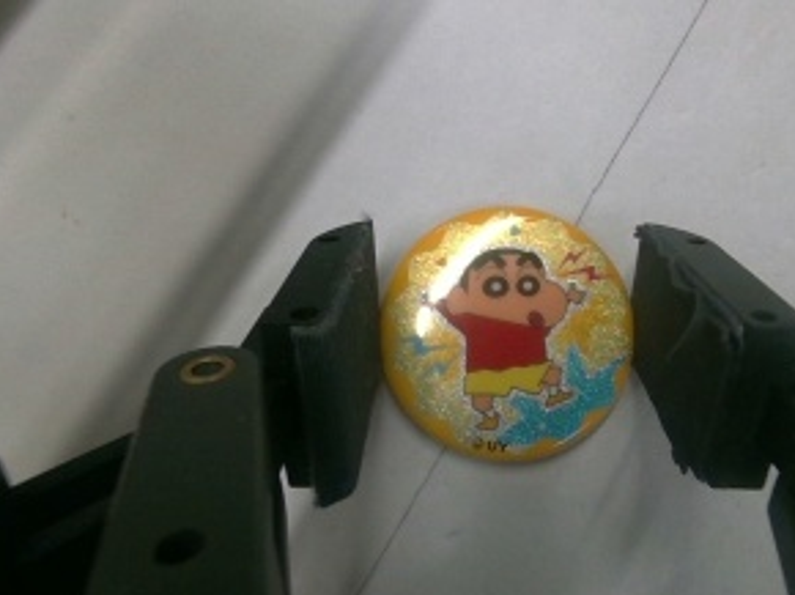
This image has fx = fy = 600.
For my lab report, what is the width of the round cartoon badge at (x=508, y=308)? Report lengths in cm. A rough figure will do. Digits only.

4

